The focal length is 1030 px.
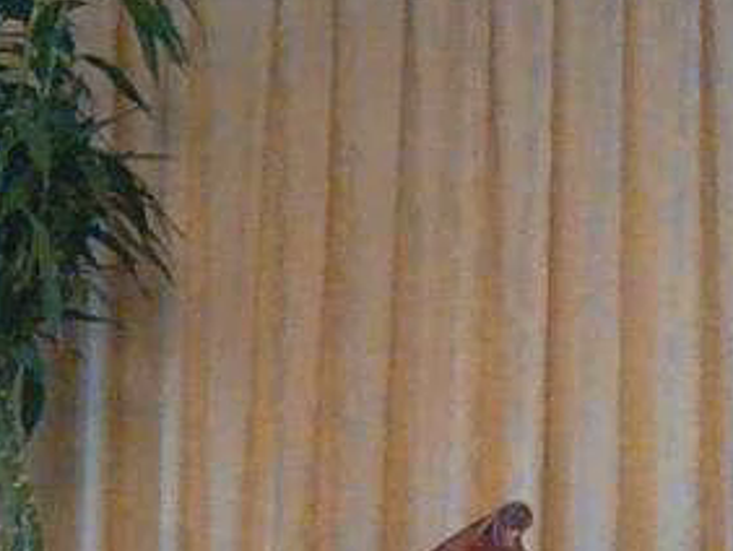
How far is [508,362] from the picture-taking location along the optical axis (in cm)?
236.9

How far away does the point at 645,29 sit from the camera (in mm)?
2448

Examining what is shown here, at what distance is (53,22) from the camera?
2064 mm

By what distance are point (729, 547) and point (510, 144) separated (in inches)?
41.75

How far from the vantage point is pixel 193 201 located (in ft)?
8.32

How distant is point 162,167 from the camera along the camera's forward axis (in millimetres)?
2559

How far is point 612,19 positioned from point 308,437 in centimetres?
121.5

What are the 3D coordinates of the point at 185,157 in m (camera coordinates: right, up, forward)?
(-0.434, 0.279, 2.555)

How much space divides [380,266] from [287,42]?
590 mm

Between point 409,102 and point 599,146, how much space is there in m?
0.46

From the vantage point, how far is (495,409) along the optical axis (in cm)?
235.9

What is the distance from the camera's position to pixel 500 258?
2410 millimetres

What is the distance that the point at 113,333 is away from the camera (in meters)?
2.51

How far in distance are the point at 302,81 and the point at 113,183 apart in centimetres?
71.4

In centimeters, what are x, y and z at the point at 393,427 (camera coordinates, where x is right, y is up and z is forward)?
(6.6, -36.1, 239.3)

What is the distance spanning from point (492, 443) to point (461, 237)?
0.49 m

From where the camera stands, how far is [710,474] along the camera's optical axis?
2276 mm

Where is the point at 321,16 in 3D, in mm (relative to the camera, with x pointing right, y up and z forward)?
(-105, 612, 2562)
